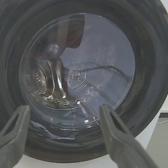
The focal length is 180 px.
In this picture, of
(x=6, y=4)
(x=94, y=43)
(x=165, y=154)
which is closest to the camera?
(x=6, y=4)

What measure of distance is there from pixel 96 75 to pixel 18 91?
20.5cm

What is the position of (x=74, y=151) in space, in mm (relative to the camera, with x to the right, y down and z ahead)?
(-28, 183, 470)

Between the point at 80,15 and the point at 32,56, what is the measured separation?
0.142 meters

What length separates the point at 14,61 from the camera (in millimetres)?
369

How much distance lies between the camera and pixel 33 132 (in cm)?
43.2

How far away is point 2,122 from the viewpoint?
393 mm

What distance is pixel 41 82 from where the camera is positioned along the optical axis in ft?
1.425

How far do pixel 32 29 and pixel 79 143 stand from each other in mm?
314

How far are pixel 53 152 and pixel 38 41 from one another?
0.289m

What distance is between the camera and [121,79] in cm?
48.9

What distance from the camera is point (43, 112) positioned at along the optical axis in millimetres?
446

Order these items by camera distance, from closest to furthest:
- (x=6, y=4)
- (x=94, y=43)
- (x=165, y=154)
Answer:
(x=6, y=4), (x=94, y=43), (x=165, y=154)

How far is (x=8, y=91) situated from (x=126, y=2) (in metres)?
0.320

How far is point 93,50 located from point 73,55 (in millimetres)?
53

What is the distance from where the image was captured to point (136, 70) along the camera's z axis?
1.542 ft

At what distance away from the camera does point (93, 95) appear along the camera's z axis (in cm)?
49.3

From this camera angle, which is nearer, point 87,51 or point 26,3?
point 26,3

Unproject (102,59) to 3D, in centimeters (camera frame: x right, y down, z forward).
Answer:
(4.7, -6.3, 46.2)

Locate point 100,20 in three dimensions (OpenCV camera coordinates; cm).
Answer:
(3.6, -14.0, 39.4)

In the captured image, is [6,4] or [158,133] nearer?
[6,4]

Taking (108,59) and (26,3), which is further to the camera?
(108,59)

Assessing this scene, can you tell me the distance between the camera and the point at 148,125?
1.686 feet
